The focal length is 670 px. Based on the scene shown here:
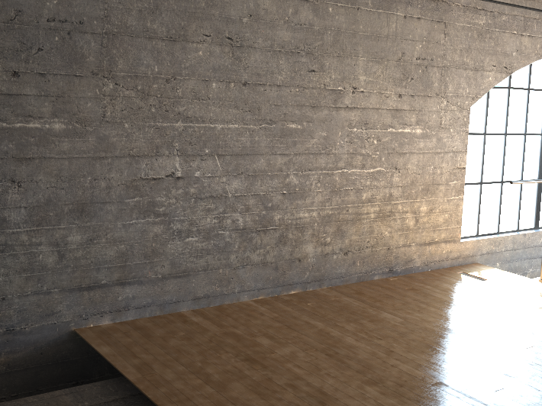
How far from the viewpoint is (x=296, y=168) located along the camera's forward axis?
4.76m

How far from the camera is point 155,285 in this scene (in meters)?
4.22

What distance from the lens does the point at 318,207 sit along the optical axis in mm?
4949

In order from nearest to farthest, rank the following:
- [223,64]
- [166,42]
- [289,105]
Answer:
[166,42] → [223,64] → [289,105]

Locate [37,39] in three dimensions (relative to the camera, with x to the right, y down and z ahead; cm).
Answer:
(-125, -87, 347)

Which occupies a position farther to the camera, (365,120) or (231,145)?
(365,120)

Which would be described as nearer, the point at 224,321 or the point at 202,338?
the point at 202,338

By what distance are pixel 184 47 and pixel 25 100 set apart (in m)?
1.03

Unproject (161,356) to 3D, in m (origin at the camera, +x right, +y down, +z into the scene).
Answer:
(-0.58, 0.80, 3.68)

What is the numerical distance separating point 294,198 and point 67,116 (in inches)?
69.8

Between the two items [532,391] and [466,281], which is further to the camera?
[466,281]

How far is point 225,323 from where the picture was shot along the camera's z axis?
4.24 metres

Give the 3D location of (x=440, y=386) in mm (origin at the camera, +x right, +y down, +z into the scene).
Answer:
(846, 911, 3620)

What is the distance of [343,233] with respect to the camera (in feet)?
16.9

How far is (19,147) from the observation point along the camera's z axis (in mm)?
3534

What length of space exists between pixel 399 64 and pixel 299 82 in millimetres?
1017

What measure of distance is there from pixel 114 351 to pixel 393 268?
8.58 ft

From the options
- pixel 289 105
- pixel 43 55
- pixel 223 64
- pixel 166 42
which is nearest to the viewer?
pixel 43 55

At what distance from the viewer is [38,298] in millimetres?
3772

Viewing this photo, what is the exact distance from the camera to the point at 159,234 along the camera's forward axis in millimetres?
4169

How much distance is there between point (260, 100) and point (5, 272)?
1.91m

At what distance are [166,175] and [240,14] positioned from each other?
1.14 m

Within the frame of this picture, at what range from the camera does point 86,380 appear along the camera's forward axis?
160 inches
